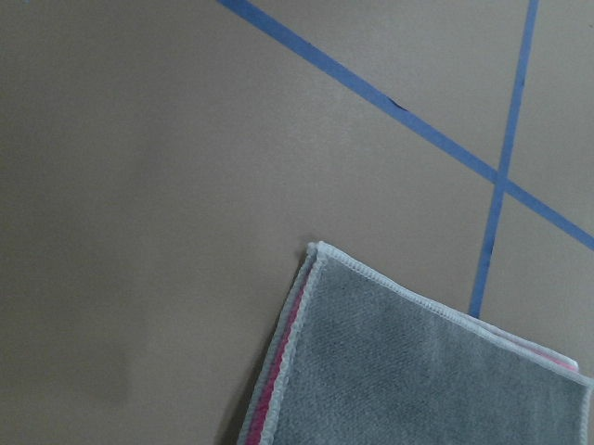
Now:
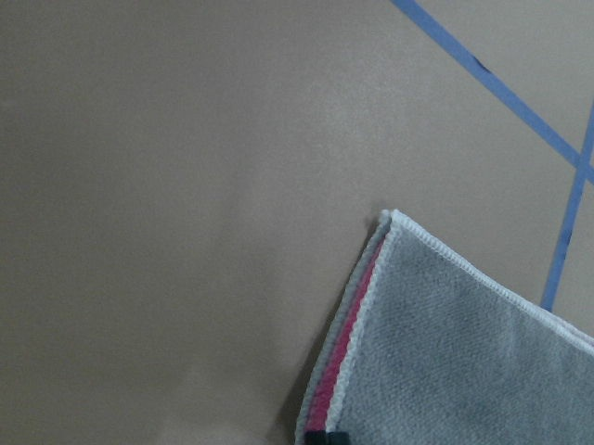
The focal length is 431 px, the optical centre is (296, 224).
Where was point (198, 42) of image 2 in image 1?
[135, 119]
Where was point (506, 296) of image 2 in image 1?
[429, 307]
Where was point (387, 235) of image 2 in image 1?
[314, 264]
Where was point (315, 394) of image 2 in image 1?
[256, 409]
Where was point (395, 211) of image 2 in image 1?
[321, 243]
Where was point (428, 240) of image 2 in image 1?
[353, 265]
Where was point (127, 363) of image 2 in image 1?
[92, 397]
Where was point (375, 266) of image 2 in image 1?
[303, 293]
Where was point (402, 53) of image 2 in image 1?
[321, 104]
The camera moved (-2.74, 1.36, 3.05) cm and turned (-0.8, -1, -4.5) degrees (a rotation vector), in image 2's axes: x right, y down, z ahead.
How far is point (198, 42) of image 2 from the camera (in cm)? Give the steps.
In image 1: (135, 119)
Lens distortion: small
With the camera's turn undone = (135, 119) rotated by (0.8, 1, 4.5) degrees = (152, 101)
Disparity in y = 101 - 42 = 59 px
Pixels from centre = 101 - 224 = -123 px
Depth = (focal length · move down - pixels from centre · move ahead) / disparity = (431 · 1.36 - (-123) · 3.05) / 59 = (586.16 - (-375.15)) / 59 = 961.31 / 59 = 16.3 cm
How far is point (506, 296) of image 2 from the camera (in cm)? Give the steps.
In image 1: (429, 307)
Lens distortion: small
With the camera's turn undone = (429, 307) rotated by (0.8, 1, 4.5) degrees = (430, 312)
Disparity in x = 430 - 506 = -76 px
Pixels from centre = 430 - 296 = 134 px
Depth = (focal length · move right - pixels from centre · move ahead) / disparity = (431 · (-2.74) - 134 · 3.05) / (-76) = (-1180.94 - 408.7) / (-76) = -1589.64 / (-76) = 20.9 cm
